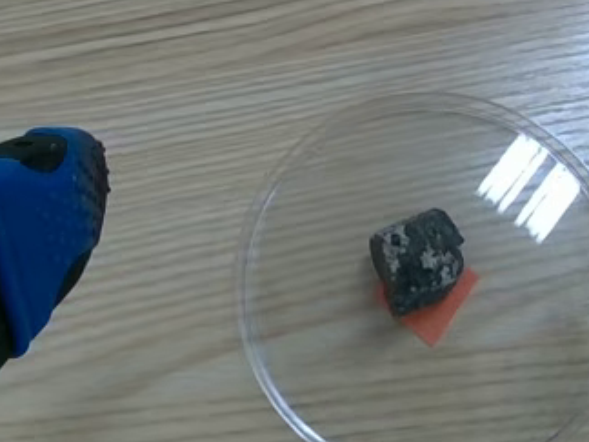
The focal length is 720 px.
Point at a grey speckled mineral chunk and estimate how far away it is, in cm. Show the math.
Location: (417, 255)
Opposite edges: (405, 221), (437, 302)
Span in the image = sqrt((437 - 405)^2 + (302 - 221)^2) = 87 px
Physical span: about 2.1 cm
Distance from the camera = focal length * physical span / span in the image = 720 * 2.1 / 87 = 17.4 cm
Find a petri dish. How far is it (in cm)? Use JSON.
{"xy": [468, 410], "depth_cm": 16.7}
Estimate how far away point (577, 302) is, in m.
0.172
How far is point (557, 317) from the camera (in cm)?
17.1
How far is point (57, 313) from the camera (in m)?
0.184
